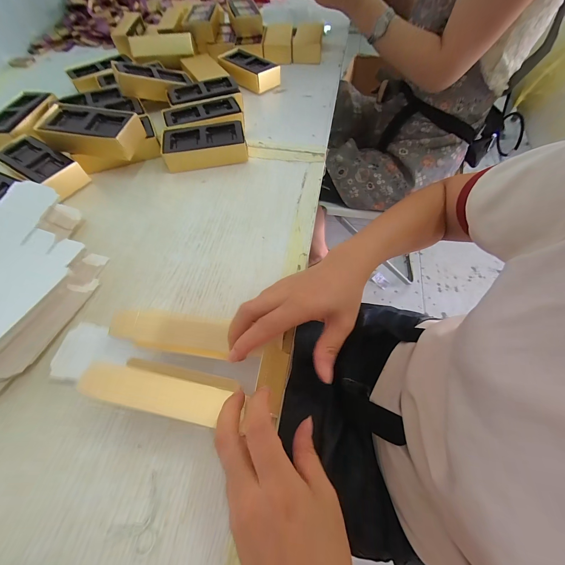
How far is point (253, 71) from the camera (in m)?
0.465
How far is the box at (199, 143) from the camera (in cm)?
37.3
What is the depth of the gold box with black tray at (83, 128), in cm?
34.3
